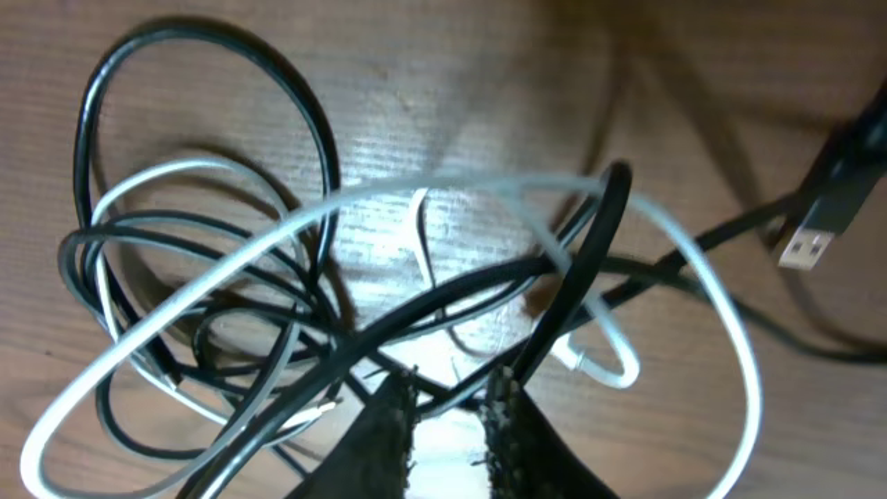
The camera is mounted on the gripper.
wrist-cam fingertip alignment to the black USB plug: Right: 12 centimeters; up: 5 centimeters
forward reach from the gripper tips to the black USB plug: 5 centimeters
